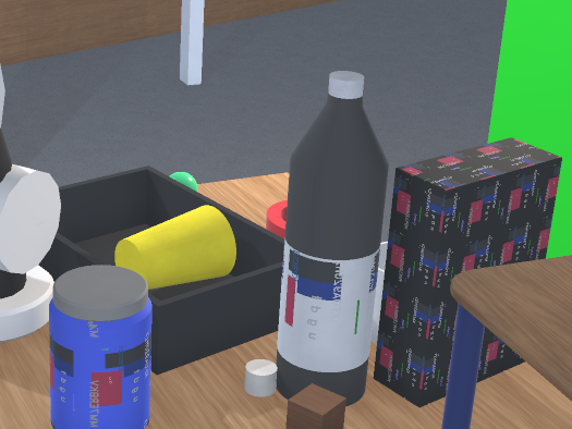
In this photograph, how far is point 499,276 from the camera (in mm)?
943

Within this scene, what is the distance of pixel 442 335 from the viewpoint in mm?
1134

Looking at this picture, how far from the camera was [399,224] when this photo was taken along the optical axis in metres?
1.118

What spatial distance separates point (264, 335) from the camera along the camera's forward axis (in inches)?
49.58

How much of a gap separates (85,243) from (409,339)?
0.460 metres

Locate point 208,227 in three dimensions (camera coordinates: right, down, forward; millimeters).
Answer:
(-84, 14, 1317)

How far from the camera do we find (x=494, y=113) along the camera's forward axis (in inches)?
71.73

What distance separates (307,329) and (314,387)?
5.2cm

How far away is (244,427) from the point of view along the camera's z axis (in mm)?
1103

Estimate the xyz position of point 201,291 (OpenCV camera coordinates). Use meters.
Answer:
(-0.082, 0.074, 1.179)

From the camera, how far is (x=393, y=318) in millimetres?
1151

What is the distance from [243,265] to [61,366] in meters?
0.361

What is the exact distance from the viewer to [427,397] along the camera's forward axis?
115.3cm

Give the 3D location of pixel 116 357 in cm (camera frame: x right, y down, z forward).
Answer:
(-14.3, 12.0, 102.0)

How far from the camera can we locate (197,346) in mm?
1199
